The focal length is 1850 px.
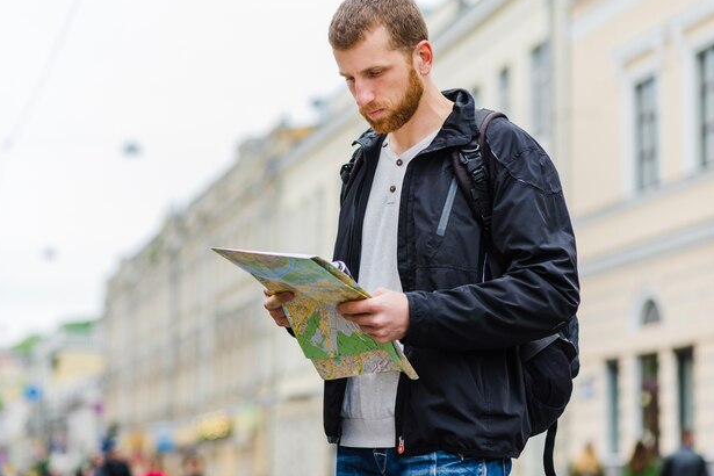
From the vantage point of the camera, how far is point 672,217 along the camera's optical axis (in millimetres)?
26754

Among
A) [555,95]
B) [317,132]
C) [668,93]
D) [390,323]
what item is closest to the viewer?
[390,323]

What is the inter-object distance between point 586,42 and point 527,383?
2718cm

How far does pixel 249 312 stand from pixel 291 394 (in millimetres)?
7269

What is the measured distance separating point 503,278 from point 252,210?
2277 inches

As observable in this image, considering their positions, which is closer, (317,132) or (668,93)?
(668,93)

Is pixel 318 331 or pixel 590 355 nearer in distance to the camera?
pixel 318 331

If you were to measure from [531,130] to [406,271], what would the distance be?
30422 millimetres

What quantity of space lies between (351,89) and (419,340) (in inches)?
24.6

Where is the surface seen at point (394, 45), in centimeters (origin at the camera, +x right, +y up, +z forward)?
(8, 44, 422)

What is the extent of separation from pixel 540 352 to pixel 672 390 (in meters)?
22.8

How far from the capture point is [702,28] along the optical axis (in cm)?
2642

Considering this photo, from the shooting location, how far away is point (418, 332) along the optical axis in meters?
4.05

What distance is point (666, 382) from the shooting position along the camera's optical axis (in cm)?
2674

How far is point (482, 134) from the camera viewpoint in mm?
4305

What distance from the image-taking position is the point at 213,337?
2707 inches

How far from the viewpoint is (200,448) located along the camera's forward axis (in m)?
69.9

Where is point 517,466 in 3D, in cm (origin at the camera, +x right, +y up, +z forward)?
(301, -428, 3469)

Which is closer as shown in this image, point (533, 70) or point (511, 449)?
point (511, 449)

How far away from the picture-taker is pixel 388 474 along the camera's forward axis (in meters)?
4.30

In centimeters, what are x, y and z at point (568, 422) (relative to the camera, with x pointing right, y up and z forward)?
(351, -305, 3068)

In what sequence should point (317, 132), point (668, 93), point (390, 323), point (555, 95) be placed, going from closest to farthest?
point (390, 323)
point (668, 93)
point (555, 95)
point (317, 132)

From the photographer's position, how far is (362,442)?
4.35 metres
